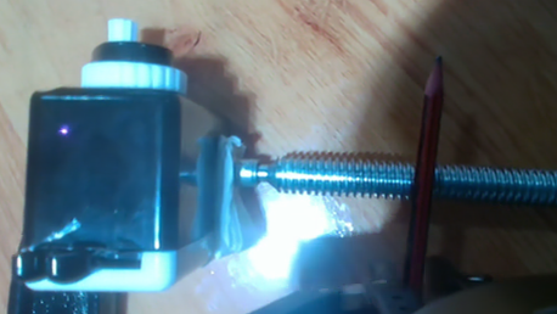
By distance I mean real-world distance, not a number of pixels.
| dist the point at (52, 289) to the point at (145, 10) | 13.5 cm |
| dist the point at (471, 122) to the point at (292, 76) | 7.8 cm |
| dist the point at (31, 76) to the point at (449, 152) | 18.6 cm |
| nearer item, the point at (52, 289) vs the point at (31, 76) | the point at (52, 289) |
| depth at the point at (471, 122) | 22.6 cm |
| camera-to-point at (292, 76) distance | 23.7 cm |
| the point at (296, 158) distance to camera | 21.5 cm |
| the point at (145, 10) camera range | 24.7 cm |
